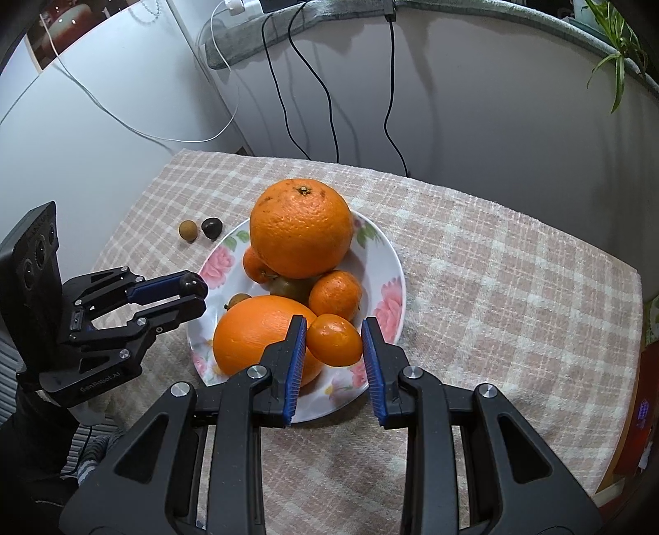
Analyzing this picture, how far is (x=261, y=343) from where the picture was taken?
0.421 feet

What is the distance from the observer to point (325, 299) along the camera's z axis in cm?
16.1

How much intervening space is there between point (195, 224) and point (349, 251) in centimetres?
20.5

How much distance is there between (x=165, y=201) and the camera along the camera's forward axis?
1.171 ft

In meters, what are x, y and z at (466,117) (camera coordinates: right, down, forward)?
(0.201, -0.213, 0.296)

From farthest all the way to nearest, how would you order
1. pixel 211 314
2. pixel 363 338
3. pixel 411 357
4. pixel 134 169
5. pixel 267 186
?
pixel 134 169, pixel 267 186, pixel 211 314, pixel 411 357, pixel 363 338

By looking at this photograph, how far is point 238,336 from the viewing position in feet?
0.437

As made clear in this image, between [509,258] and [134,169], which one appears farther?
[134,169]

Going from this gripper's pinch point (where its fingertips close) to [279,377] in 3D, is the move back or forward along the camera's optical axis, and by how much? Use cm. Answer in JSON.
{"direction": "back", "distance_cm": 5.2}

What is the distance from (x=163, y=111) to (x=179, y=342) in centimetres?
48.7

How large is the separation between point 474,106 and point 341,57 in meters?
0.215

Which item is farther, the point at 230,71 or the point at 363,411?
the point at 230,71

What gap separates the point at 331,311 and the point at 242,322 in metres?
0.057

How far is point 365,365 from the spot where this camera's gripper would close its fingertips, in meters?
0.032

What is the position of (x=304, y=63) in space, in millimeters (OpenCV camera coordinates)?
(-45, -339, 341)

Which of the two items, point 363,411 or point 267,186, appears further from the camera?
point 267,186

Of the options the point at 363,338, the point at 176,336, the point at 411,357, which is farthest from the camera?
the point at 176,336

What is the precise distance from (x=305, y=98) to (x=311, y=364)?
1.520 ft

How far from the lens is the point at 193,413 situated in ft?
0.199

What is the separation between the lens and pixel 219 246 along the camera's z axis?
22.2 centimetres

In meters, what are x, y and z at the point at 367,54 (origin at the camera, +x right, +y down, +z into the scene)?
(0.054, -0.305, 0.283)

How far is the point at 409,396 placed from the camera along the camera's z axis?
71 mm

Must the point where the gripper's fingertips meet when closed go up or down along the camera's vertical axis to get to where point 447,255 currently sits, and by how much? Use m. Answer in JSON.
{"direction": "up", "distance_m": 0.040}

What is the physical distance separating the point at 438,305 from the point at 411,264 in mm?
42

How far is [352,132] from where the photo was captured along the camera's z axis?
0.442 meters

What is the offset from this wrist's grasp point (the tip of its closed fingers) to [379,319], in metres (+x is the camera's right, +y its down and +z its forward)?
(0.031, 0.003, 0.033)

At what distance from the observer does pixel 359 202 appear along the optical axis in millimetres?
249
